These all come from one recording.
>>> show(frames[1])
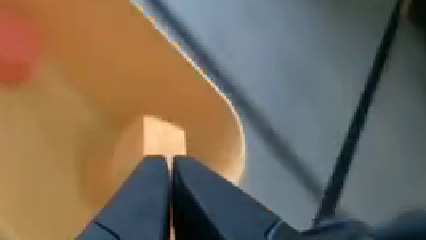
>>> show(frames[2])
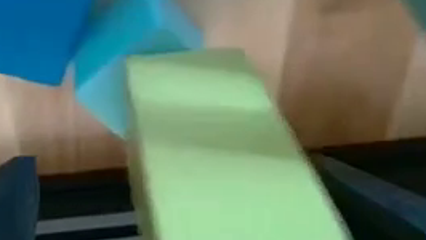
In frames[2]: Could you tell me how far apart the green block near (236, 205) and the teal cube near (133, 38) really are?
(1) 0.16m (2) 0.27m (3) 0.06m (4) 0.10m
(3) 0.06m

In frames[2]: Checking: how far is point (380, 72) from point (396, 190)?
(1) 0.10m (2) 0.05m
(1) 0.10m

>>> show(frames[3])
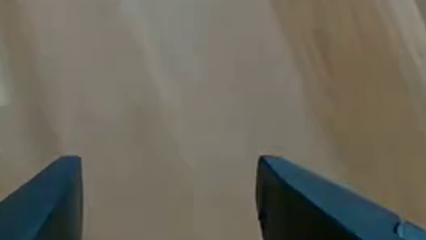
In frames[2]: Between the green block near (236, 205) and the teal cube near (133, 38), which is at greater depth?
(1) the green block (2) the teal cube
(2) the teal cube

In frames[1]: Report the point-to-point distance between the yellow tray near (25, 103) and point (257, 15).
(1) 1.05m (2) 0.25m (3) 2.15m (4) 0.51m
(3) 2.15m

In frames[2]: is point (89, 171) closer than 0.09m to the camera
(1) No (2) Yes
(1) No

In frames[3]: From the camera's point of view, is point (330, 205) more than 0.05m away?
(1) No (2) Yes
(2) Yes

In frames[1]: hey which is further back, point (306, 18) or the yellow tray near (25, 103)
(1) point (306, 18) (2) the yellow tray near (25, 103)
(1) point (306, 18)

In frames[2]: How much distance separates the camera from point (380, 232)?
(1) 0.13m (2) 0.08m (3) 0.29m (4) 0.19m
(2) 0.08m

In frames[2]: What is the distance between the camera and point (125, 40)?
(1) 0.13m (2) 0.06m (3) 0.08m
(1) 0.13m

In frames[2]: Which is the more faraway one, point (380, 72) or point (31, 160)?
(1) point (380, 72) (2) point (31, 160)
(1) point (380, 72)

